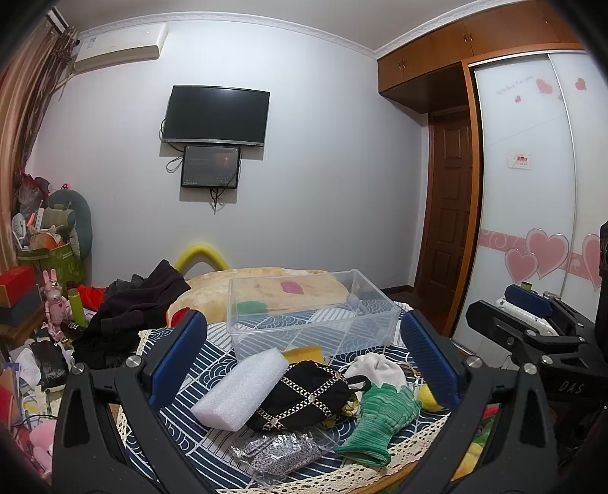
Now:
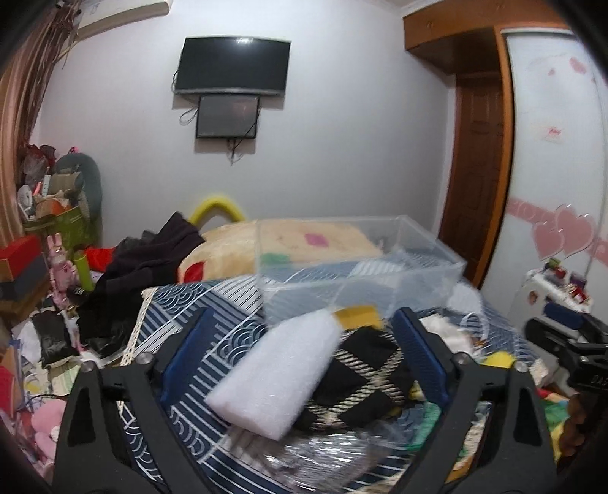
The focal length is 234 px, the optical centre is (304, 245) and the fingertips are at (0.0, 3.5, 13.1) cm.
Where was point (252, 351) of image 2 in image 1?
[224, 378]
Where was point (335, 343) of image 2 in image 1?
[281, 372]
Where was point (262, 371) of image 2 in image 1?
[229, 388]
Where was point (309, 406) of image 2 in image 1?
[262, 413]
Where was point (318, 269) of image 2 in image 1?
[282, 316]
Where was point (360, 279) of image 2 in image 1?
[315, 325]
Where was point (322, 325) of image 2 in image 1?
[273, 359]
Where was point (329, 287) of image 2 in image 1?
[289, 331]
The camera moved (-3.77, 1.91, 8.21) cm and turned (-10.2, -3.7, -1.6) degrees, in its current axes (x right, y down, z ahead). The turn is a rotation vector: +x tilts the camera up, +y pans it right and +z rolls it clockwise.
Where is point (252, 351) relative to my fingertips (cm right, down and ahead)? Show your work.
Match in image 1: (224, 378)
Lens distortion: too large to triangulate
Depth: about 17.0 cm
Right of the camera: about -4.2 cm
Down from the camera: about 8.4 cm
From the fingertips = (right, down, depth) - fingertips = (-4.2, 8.4, 17.0) - (0.0, 3.5, 13.1) = (-4.2, 4.9, 3.9) cm
Would closing now pinch that exact spot? no
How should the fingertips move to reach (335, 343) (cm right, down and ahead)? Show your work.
Match in image 1: (281, 372)
Lens distortion: too large to triangulate
Depth: about 17.7 cm
Right of the camera: about 2.5 cm
Down from the camera: about 8.0 cm
From the fingertips = (right, down, depth) - fingertips = (2.5, 8.0, 17.7) - (0.0, 3.5, 13.1) = (2.5, 4.5, 4.6) cm
Would closing now pinch that exact spot? no
